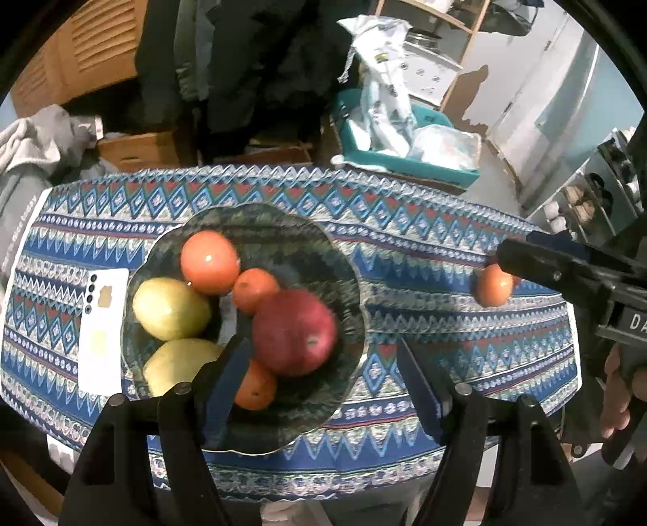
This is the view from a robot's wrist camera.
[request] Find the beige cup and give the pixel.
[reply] not in frame
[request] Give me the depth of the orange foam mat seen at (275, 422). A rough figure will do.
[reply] not visible
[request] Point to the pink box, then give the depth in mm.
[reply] no pink box in view
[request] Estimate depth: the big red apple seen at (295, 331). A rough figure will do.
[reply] ~185 mm
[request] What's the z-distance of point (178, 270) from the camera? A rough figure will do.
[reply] ~236 mm
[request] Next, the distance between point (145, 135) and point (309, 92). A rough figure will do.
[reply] ~509 mm
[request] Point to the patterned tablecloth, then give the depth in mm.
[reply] (425, 242), 345 mm
